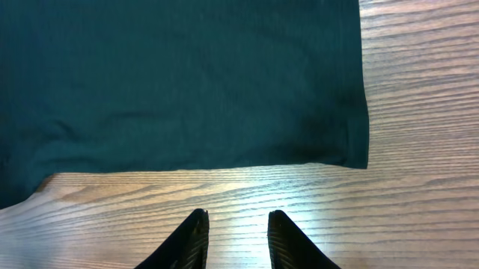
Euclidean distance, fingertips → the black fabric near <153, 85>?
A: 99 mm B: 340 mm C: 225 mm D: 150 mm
C

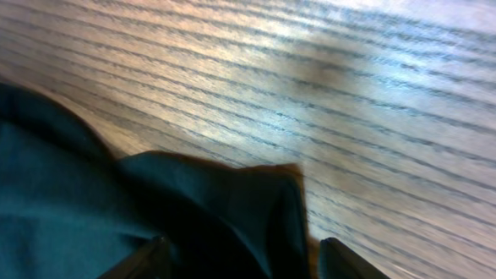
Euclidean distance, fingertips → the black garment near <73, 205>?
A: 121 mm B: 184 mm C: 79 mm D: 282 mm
C

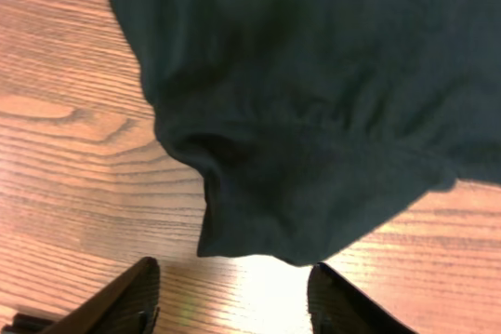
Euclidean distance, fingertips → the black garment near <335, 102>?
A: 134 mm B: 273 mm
A

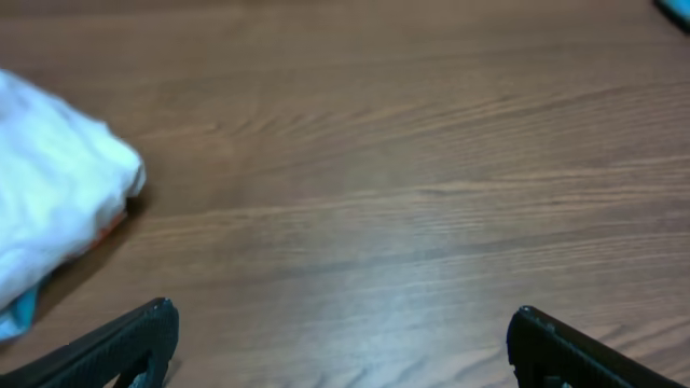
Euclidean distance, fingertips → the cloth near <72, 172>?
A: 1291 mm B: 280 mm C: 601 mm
B

